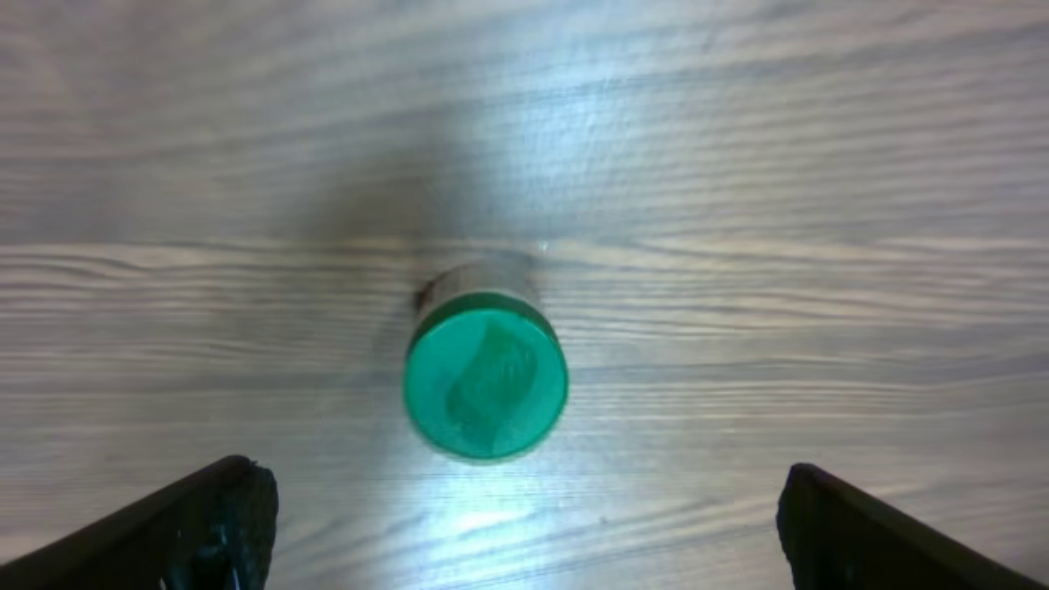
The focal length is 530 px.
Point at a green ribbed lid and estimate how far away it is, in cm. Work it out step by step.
Pixel: (485, 376)
Endpoints: (485, 294), (485, 458)
Apparent size = 458 - 294 = 164 px
Actual size ≈ 6.7 cm
Distance = focal length · actual size / apparent size = 530 · 6.7 / 164 = 21.7 cm
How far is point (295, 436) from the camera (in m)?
0.295
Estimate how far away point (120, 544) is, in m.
0.064
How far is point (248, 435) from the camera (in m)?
0.292
